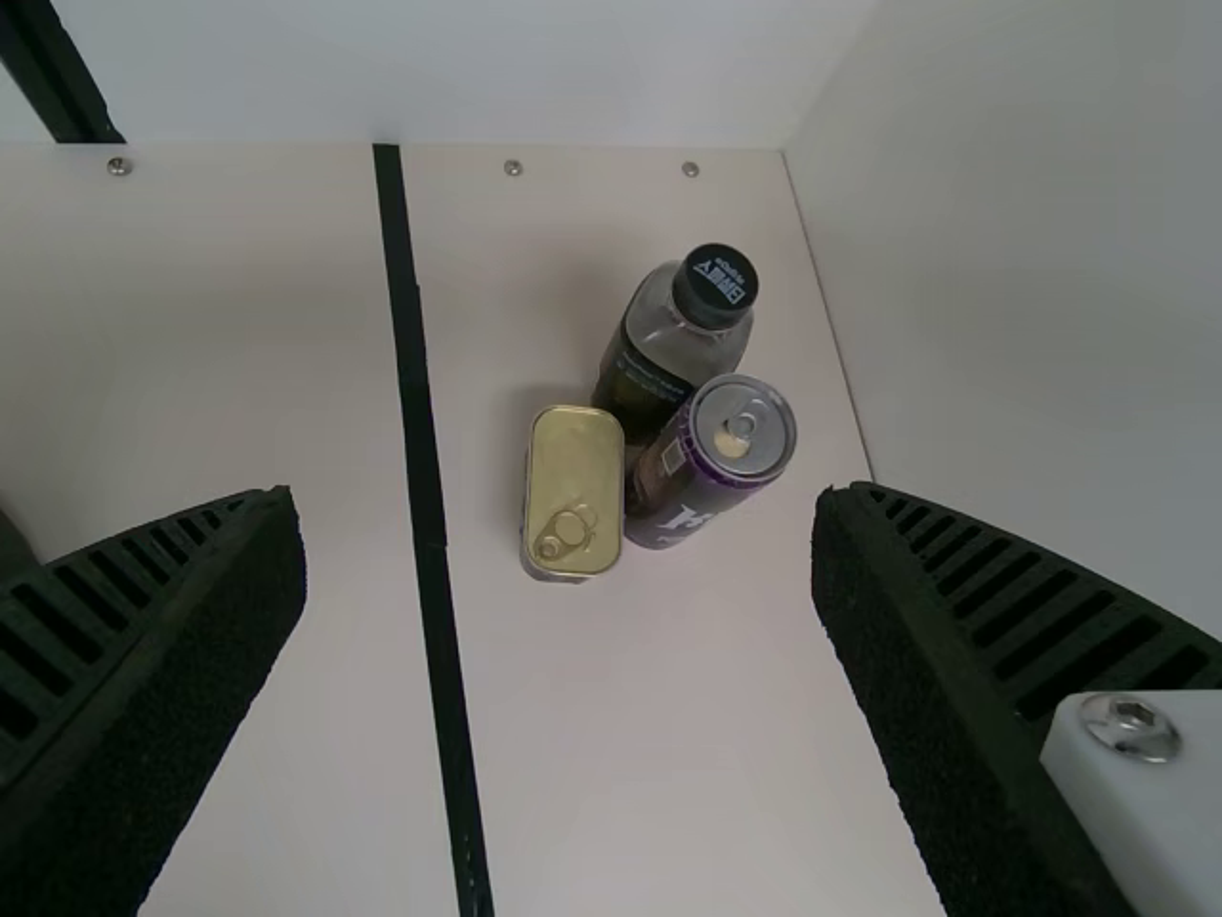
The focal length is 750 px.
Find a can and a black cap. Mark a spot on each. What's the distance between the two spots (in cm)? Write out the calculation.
Can: at (728, 444), depth ~ 35.2 cm
Black cap: at (715, 287), depth ~ 35.9 cm
Gap across the image ~ 7.5 cm
Depth gap = 35.9 - 35.2 = 0.7 cm
Distance = sqrt(gap across the image**2 + depth gap**2) = sqrt(7.5**2 + 0.7**2) = 7.5 cm
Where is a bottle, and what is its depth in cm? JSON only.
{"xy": [684, 325], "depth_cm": 37.6}
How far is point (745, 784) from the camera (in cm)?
45.0
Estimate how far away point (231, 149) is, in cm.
50.3
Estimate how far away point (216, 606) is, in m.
0.085
